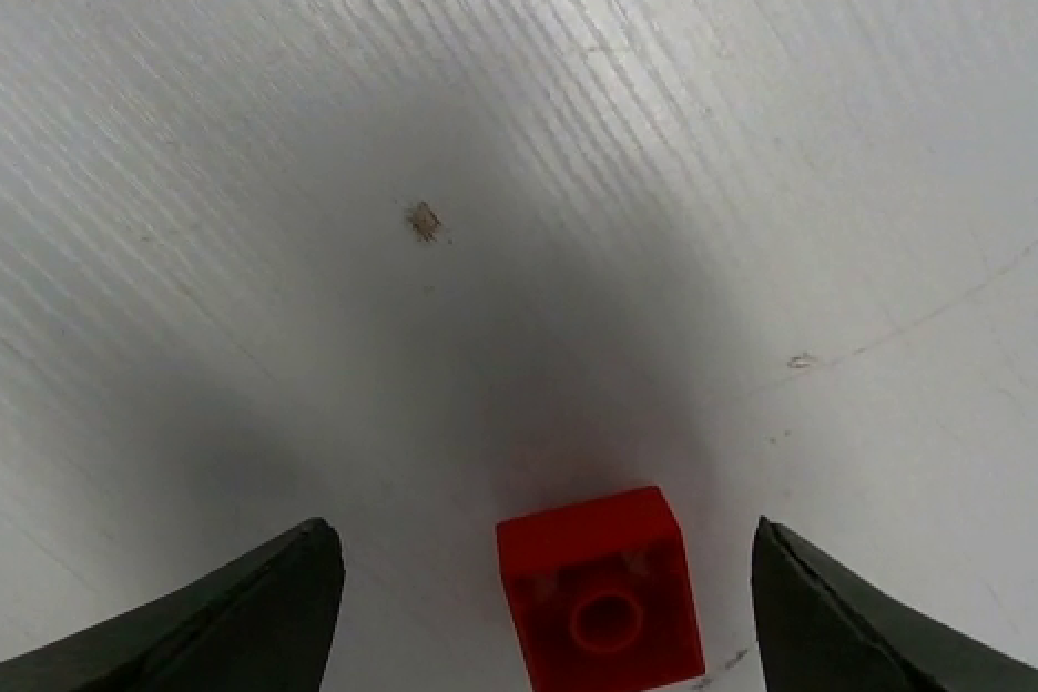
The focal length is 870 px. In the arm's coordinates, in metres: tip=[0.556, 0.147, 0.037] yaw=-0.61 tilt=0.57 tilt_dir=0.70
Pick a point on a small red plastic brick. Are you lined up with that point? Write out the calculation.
Small red plastic brick: pixel (593, 571)
Where the gripper would land: (542, 529)
Gap right in the image: about 0.008 m
Gap up in the image: about -0.006 m
Image right, in the arm's axes = (cos(yaw), sin(yaw)) = (cos(-0.61), sin(-0.61)) = (0.820, -0.573)
Image up, in the arm's axes = (-sin(yaw), cos(yaw)) = (0.573, 0.820)
Move = gap right * image right + gap up * image up = 0.008 * (0.820, -0.573) + (-0.006) * (0.573, 0.820) = (0.003, -0.010) m
Goal = tip + move = (0.556, 0.147) + (0.003, -0.010) = (0.559, 0.137) m
Length of the move = sqrt(0.003^2 + (-0.010)^2) = 0.010 m
Lined up (within 0.02 m)? 0.010 < 0.02, so yes
